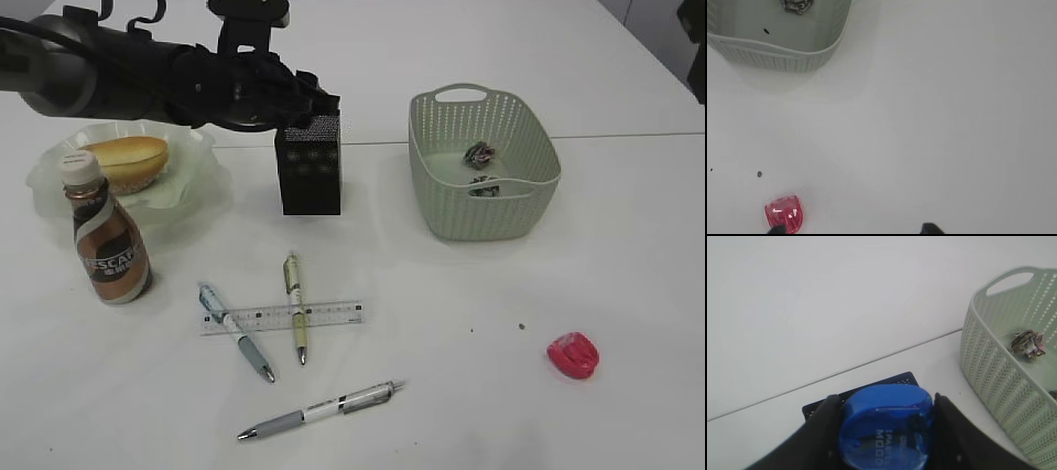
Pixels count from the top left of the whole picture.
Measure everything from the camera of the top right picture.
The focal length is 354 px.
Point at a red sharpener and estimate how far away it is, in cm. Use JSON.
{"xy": [784, 213], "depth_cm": 37.5}
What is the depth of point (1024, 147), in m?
0.445
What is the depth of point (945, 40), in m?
0.444
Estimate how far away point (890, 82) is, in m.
0.428
